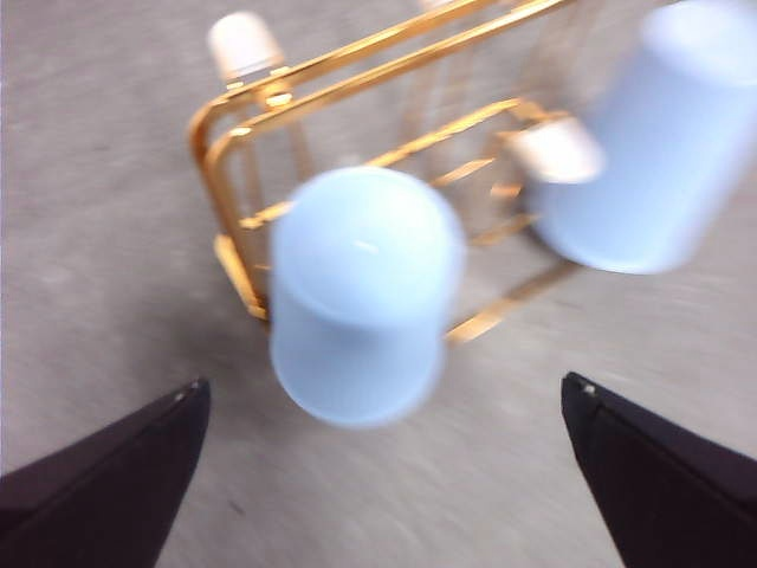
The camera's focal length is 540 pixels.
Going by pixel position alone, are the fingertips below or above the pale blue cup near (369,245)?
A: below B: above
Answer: A
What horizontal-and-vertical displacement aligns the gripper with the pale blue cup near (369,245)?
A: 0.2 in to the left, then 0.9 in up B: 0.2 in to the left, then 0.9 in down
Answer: A
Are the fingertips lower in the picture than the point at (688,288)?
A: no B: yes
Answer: B
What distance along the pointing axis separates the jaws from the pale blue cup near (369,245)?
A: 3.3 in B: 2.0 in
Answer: B
